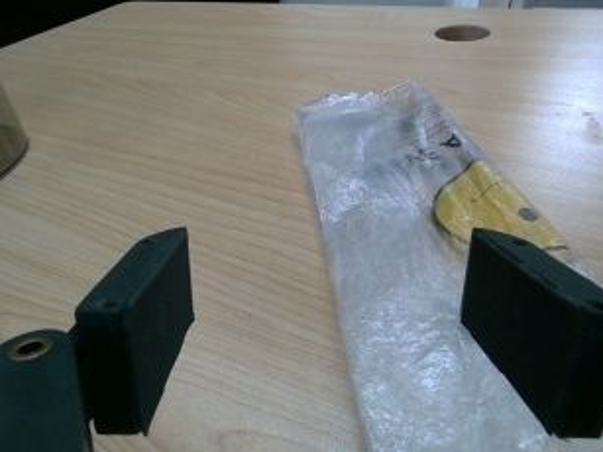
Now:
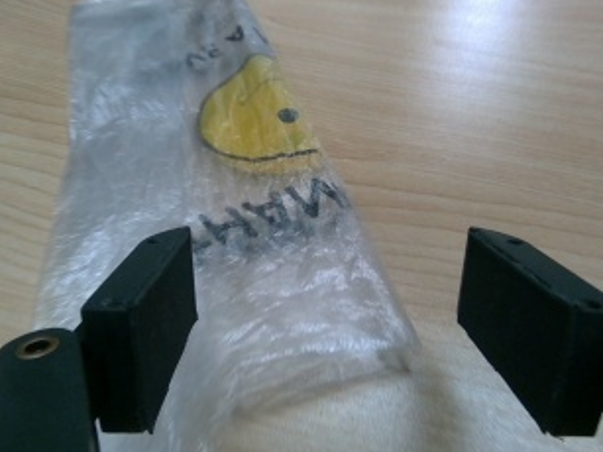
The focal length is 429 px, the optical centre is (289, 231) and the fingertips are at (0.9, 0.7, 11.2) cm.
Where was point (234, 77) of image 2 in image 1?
[460, 177]
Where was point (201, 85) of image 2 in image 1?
[429, 182]
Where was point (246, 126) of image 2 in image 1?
[489, 221]
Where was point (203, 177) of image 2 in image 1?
[461, 262]
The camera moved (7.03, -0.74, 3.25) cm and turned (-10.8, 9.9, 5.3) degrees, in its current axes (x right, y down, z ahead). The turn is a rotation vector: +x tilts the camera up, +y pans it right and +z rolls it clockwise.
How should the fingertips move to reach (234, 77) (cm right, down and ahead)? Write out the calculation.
Match in image 1: (460, 177)
Lens distortion: small
Corrected for the turn = (460, 177) rotated by (10.8, -9.9, -5.3) degrees = (375, 84)
Disparity in x = 375 - 234 = 141 px
Pixels from centre = 375 - 289 = 86 px
Depth = (focal length * move right - pixels from centre * move ahead) / disparity = (429 * 7.03 - 86 * 3.25) / 141 = (3015.87 - 279.5) / 141 = 2736.37 / 141 = 19.4 cm
Right of the camera = (x - centre x) * depth / focal length = (234 - 289) * 19.4 / 429 = -2.5 cm
Down from the camera = (y - centre y) * depth / focal length = (77 - 231) * 19.4 / 429 = -7.0 cm
From the fingertips = (right, down, depth) - fingertips = (-2.5, -7.0, 19.4) - (0.9, 0.7, 11.2) = (-3.4, -7.7, 8.2) cm
Between the fingers? no
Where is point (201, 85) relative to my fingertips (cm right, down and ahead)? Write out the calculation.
Match in image 1: (429, 182)
Lens distortion: small
Corrected for the turn = (429, 182) rotated by (10.8, -9.9, -5.3) degrees = (346, 91)
Disparity in x = 346 - 201 = 145 px
Pixels from centre = 346 - 289 = 57 px
Depth = (focal length * move right - pixels from centre * move ahead) / disparity = (429 * 7.03 - 57 * 3.25) / 145 = (3015.87 - 185.25) / 145 = 2830.62 / 145 = 19.5 cm
Right of the camera = (x - centre x) * depth / focal length = (201 - 289) * 19.5 / 429 = -4.0 cm
Down from the camera = (y - centre y) * depth / focal length = (85 - 231) * 19.5 / 429 = -6.6 cm
From the fingertips = (right, down, depth) - fingertips = (-4.0, -6.6, 19.5) - (0.9, 0.7, 11.2) = (-4.9, -7.3, 8.3) cm
Between the fingers? no
